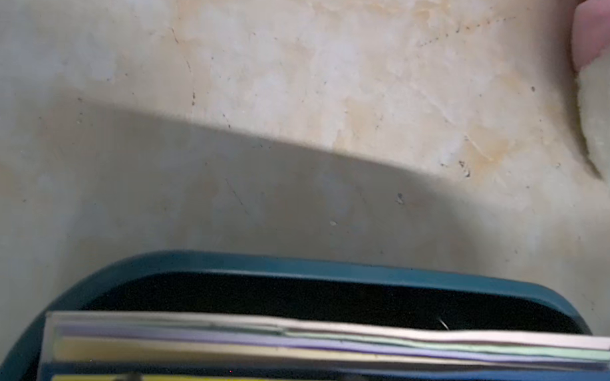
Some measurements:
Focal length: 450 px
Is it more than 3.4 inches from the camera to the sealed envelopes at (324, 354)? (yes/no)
Yes
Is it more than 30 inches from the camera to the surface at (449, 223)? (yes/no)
No
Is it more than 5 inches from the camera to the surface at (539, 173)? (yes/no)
Yes
